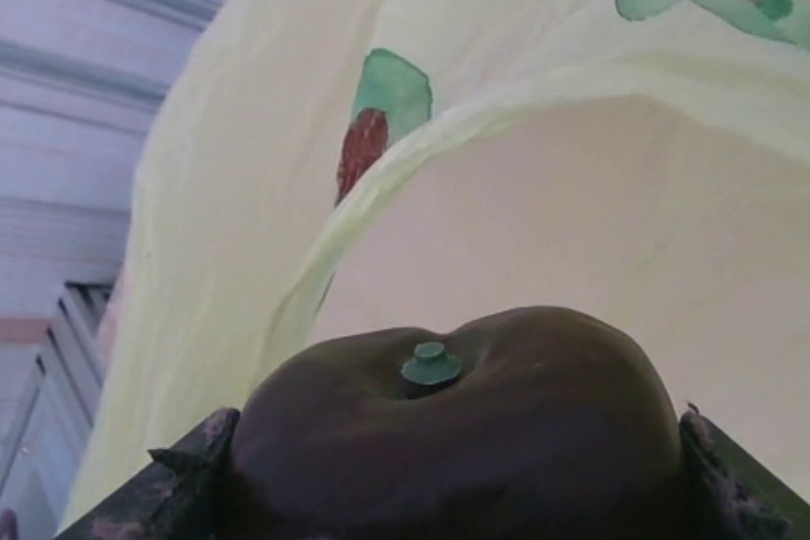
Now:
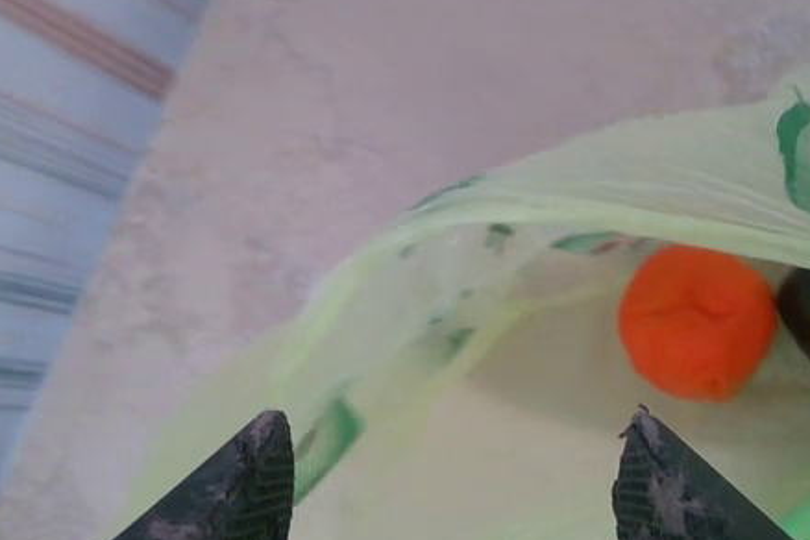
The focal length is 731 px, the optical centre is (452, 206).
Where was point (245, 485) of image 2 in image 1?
on the gripper
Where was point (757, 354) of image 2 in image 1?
out of view
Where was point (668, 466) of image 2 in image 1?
on the gripper
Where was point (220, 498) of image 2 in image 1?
on the gripper
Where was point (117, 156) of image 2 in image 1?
out of view
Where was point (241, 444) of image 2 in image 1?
on the gripper
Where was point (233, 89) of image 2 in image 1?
out of view
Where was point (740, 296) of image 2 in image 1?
out of view
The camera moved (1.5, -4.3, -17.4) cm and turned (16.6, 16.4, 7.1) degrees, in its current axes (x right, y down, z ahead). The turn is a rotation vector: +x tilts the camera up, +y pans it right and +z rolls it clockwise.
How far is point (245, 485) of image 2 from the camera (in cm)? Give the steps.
Match in image 1: it moves with the camera, so can't triangulate
Estimated depth ≈ 7.8 cm
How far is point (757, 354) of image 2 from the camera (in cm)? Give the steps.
Match in image 1: out of view, so can't triangulate
Estimated depth ≈ 32.4 cm
